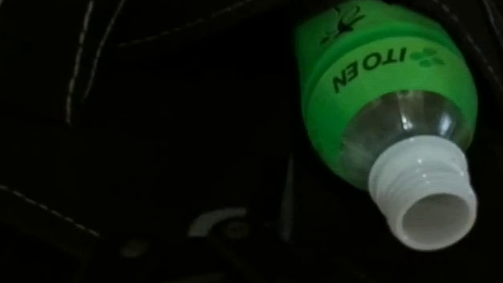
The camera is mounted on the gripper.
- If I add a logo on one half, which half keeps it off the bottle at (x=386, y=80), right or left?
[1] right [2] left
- 2
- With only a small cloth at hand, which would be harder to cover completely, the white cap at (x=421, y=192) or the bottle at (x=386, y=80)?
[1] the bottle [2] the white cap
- 1
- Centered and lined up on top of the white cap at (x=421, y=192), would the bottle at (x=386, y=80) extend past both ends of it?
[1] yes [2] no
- 1
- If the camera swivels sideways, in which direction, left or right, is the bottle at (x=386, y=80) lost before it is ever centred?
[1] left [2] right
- 1
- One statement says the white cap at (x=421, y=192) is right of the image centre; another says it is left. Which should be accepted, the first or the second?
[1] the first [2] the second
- 1
